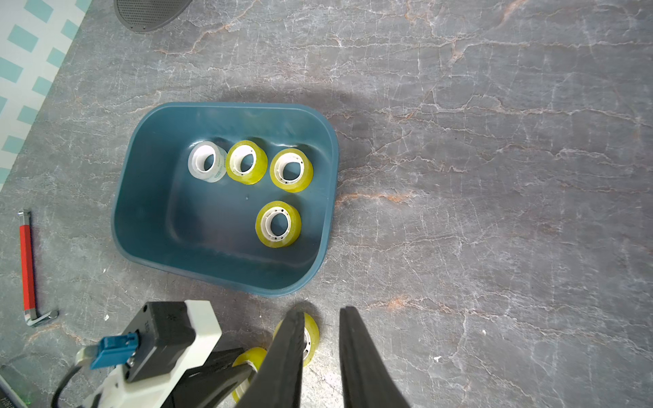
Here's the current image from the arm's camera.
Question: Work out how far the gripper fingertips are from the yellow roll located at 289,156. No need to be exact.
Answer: 0.20 m.

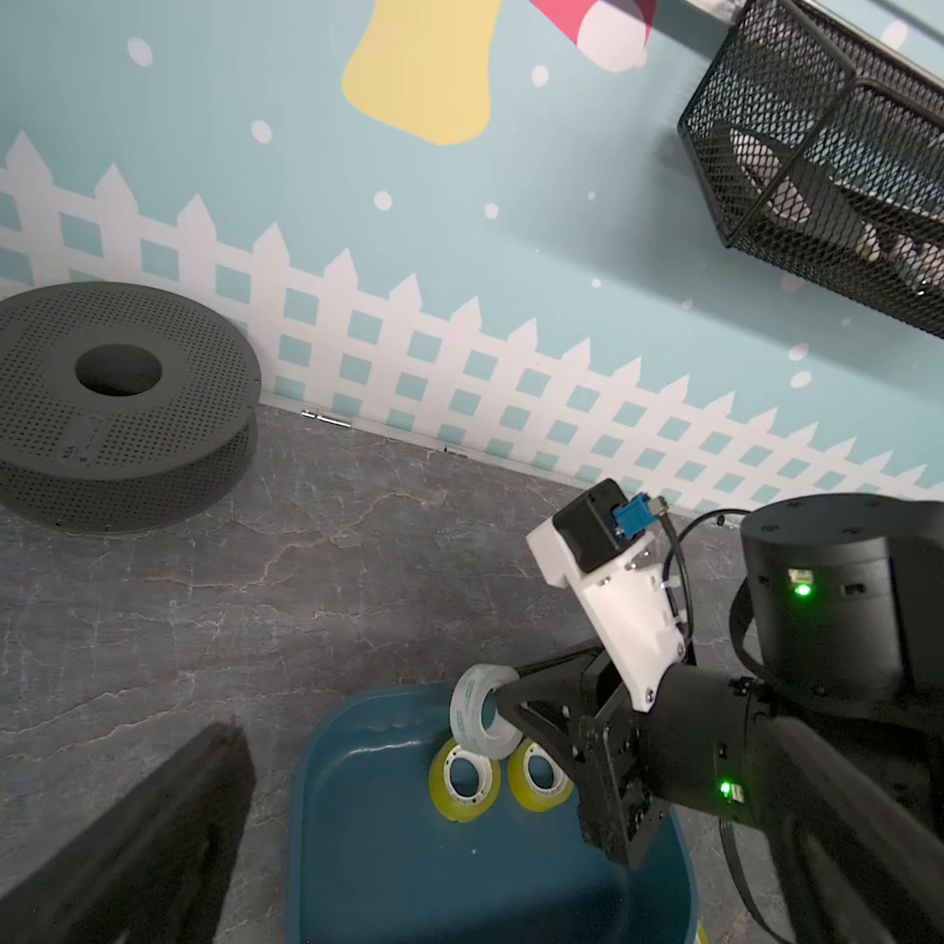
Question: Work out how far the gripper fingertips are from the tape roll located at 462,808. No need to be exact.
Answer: 0.31 m.

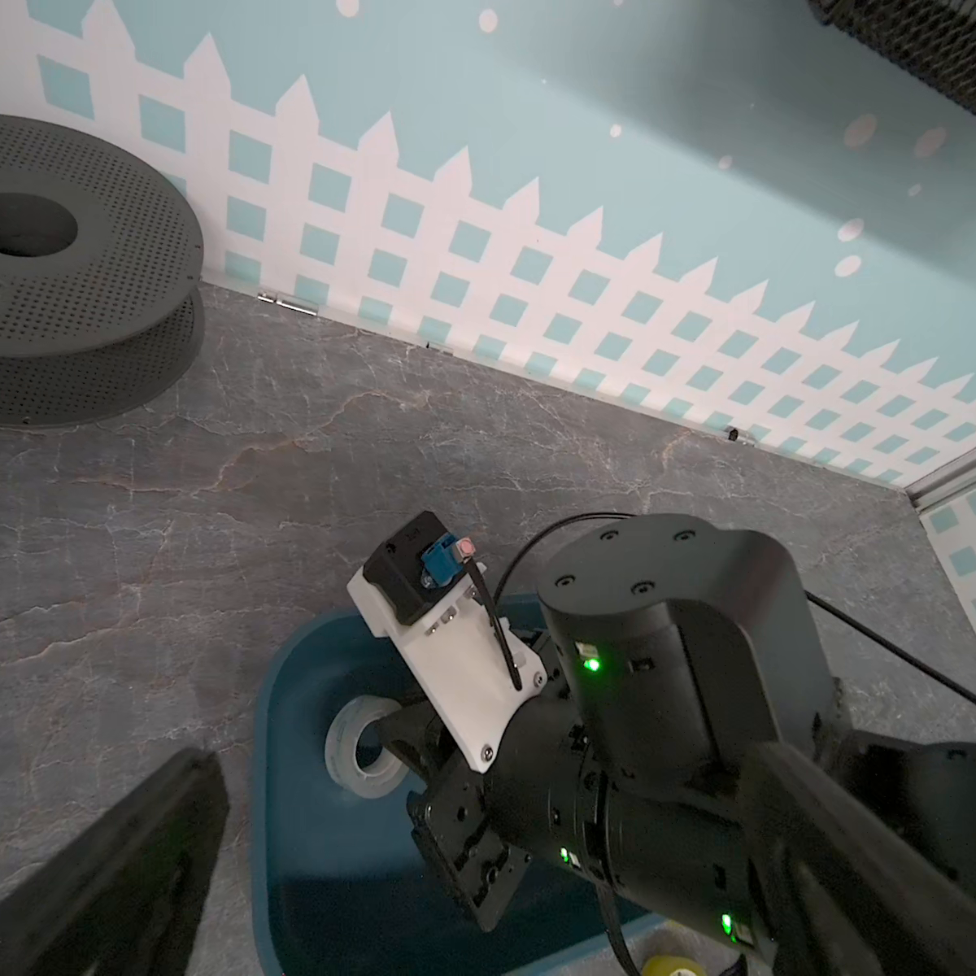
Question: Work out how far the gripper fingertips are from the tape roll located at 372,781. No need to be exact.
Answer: 0.24 m.

